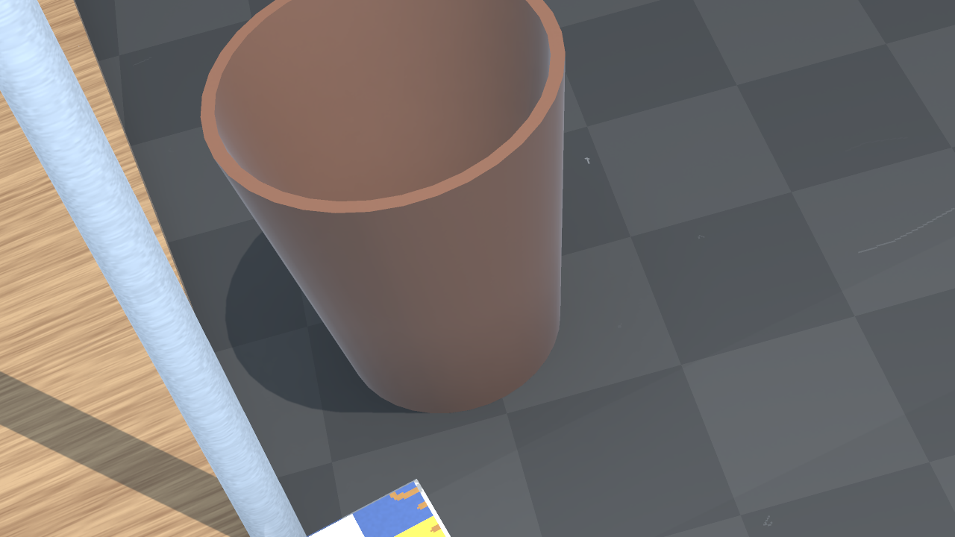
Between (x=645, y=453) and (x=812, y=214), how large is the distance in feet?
0.266

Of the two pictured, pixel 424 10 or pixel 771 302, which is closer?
pixel 424 10

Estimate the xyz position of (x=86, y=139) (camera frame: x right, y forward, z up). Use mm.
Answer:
(-62, 233, 20)

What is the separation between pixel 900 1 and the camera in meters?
0.418

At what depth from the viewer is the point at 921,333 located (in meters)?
0.344

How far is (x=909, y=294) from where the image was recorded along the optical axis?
352 millimetres

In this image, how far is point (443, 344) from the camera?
0.325 m

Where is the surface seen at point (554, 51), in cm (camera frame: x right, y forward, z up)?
(1.6, 30.2, 4.4)

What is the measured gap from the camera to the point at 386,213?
28.2 centimetres

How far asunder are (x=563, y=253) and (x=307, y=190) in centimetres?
7.0

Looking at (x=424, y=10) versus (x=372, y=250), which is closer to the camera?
(x=372, y=250)

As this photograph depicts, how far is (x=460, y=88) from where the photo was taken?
13.69 inches

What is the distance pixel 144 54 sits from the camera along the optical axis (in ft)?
1.507

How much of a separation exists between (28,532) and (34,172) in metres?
0.122

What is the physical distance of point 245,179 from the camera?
29.2 cm

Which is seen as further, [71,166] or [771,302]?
[771,302]

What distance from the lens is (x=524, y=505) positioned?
33.2cm

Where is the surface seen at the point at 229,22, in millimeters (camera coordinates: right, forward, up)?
(-78, 463, 77)

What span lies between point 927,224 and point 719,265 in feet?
0.171

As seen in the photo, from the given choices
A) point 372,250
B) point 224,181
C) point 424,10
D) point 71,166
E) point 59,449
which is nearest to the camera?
point 71,166

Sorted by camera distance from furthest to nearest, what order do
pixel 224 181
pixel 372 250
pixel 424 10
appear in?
1. pixel 224 181
2. pixel 424 10
3. pixel 372 250

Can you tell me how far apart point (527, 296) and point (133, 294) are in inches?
3.89

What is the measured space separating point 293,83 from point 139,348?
8.5 centimetres
